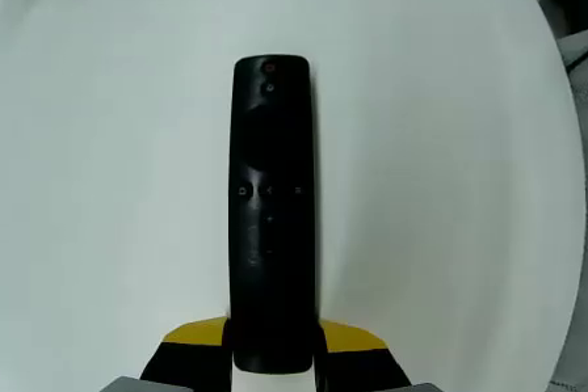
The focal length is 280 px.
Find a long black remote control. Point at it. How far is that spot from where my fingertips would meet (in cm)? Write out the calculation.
Where the fingertips would meet: at (272, 287), depth ≈ 12.4 cm
Long black remote control: at (271, 150), depth ≈ 11.3 cm
Ahead = object depth - fingertip depth = 11.3 - 12.4 = -1.1 cm
Right of the fingertips ≈ 0.0 cm
Down from the fingertips ≈ -6.3 cm
Distance = √(ahead² + right² + down²) = √((-1.1)² + 0.0² + (-6.3)²) = 6.4 cm
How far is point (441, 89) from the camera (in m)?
0.135
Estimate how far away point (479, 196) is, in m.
0.126
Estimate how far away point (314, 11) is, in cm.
14.5
